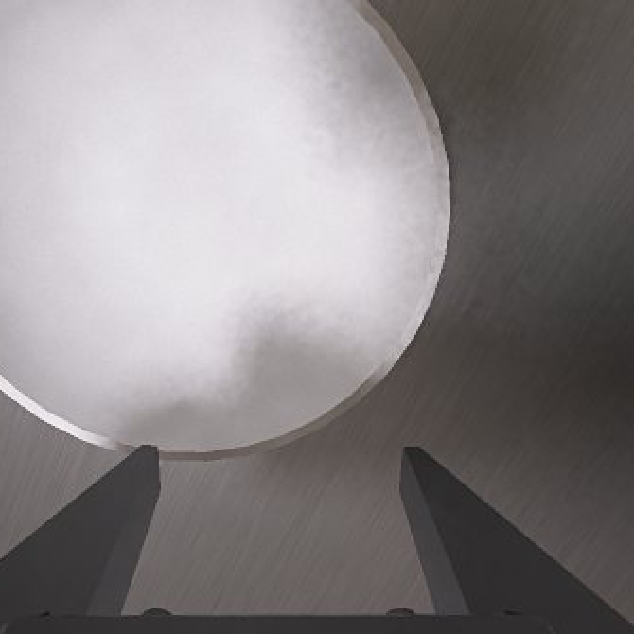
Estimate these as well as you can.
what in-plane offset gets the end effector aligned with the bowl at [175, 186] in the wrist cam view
Left 33 mm and up 69 mm.
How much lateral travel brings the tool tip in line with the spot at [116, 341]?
Left 52 mm.
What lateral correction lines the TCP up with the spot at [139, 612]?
Left 58 mm.
